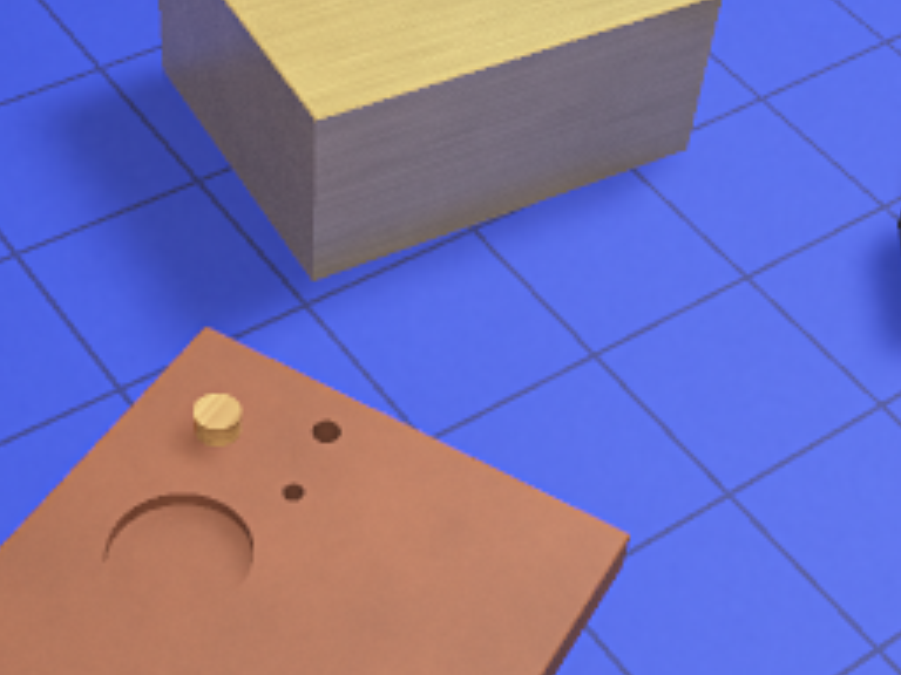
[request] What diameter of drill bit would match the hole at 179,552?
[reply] 3.4 cm
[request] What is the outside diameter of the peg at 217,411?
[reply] 1.1 cm
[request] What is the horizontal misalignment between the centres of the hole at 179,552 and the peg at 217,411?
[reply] 3.8 cm
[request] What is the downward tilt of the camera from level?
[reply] 48 deg
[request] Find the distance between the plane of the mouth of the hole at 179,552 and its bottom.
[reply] 0.4 cm
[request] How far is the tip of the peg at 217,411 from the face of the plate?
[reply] 0.7 cm
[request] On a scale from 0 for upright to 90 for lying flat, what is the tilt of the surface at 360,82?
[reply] 89 deg
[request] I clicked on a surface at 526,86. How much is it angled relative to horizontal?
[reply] 90 deg
